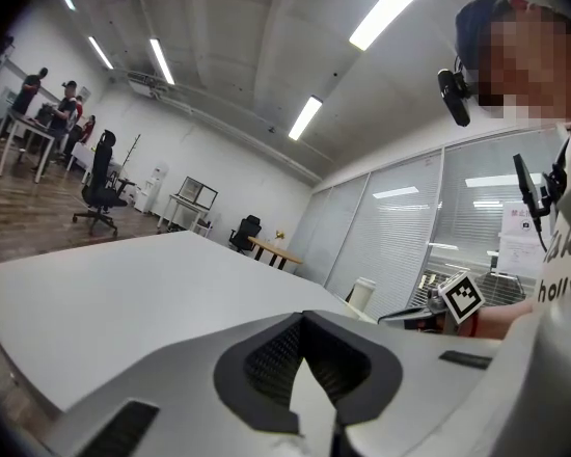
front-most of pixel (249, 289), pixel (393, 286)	Pixel (249, 289).
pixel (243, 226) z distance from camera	3.76 metres.
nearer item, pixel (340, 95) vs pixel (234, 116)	Pixel (340, 95).
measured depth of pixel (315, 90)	2.54 metres.
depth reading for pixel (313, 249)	2.76 metres.
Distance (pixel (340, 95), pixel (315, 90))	0.55 metres.
